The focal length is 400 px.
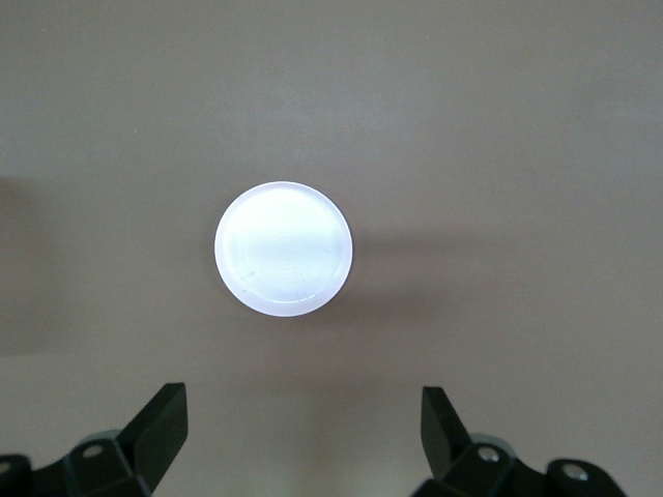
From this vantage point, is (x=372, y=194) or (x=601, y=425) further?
(x=601, y=425)

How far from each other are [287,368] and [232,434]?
14.0 centimetres

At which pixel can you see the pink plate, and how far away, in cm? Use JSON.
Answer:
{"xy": [284, 250], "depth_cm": 55.5}

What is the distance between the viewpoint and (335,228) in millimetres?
545

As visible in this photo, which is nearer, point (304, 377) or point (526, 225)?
point (526, 225)

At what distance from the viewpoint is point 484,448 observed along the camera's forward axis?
10.5 centimetres

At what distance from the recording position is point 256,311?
1.884ft

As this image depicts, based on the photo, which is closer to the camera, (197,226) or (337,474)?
(197,226)

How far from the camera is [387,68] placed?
51.4 centimetres

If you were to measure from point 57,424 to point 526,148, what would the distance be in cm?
79.4

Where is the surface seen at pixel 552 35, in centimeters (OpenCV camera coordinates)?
(27.8, -27.4, 50.6)

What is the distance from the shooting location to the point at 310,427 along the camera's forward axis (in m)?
0.61

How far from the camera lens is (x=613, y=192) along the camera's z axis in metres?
0.54

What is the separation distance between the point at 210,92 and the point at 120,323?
1.151 feet

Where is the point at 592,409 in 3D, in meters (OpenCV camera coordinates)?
(0.388, 0.240, 0.597)

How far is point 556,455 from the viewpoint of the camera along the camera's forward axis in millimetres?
611

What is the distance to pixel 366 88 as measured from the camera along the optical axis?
519 millimetres

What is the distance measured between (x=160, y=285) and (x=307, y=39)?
388mm
